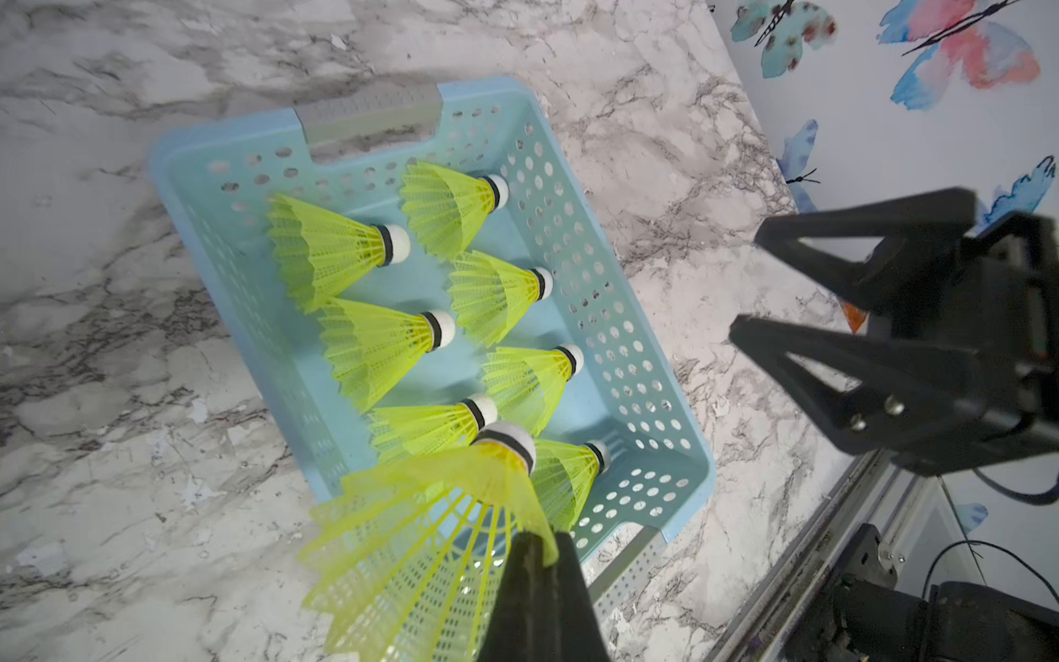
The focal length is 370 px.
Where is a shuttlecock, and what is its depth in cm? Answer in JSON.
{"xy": [376, 341], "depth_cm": 22.1}
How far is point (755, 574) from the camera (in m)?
0.367
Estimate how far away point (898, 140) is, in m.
0.465
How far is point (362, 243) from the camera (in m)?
0.238
